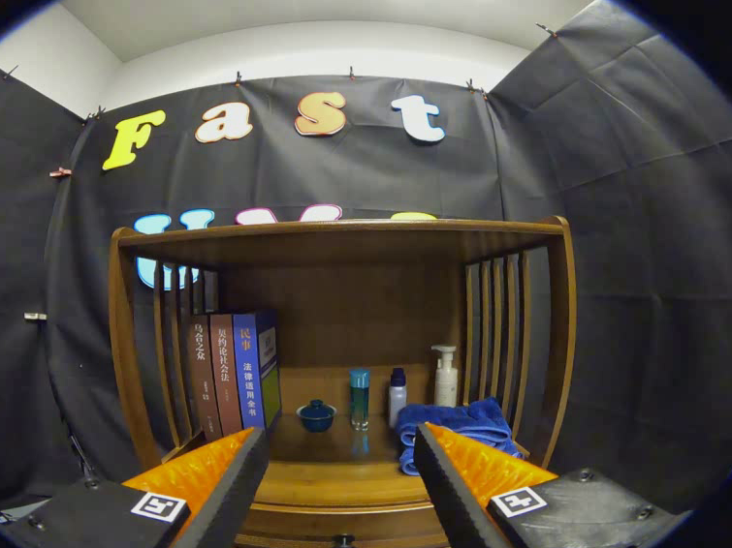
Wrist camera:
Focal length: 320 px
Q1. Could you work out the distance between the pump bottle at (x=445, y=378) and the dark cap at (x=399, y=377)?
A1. about 9.5 cm

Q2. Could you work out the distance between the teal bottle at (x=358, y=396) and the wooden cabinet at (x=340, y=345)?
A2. about 14.5 cm

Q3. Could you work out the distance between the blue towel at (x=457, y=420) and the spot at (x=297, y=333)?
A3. about 39.0 cm

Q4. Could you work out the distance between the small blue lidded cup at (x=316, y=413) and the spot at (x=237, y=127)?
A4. about 127.8 cm

